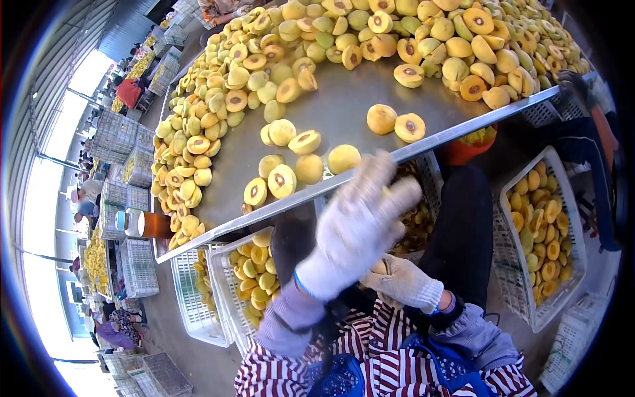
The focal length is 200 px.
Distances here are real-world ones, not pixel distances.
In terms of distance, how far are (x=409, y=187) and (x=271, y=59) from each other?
565 mm

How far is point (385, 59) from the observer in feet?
1.444

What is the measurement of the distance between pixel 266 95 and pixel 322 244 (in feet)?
1.500

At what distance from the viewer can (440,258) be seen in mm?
311

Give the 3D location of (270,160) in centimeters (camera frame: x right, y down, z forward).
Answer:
(-10.6, -8.0, 46.1)

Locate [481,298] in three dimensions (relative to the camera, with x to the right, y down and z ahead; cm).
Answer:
(31.7, 19.9, 25.7)

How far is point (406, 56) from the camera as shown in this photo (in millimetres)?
389

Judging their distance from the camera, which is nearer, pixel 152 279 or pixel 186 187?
pixel 186 187

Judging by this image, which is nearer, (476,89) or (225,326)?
(476,89)

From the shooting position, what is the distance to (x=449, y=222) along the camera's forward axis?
307 mm

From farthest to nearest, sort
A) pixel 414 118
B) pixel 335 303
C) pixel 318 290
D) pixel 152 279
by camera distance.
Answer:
pixel 152 279 → pixel 414 118 → pixel 335 303 → pixel 318 290

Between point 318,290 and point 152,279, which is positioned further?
point 152,279

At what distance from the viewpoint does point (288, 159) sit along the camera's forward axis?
0.516 m

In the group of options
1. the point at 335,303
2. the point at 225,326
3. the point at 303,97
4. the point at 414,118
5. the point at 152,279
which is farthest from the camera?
the point at 152,279

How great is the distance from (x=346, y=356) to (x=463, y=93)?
0.576 metres

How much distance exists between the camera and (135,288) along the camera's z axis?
1064 mm

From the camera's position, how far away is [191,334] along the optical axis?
27.32 inches

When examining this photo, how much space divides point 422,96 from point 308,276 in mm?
456

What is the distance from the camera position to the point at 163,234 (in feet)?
2.038

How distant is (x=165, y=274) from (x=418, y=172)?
189.6 cm

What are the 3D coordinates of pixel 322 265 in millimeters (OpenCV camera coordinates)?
(7, 83, 233)

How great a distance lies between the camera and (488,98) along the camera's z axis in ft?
0.929

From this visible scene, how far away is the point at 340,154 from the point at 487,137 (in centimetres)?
51.8
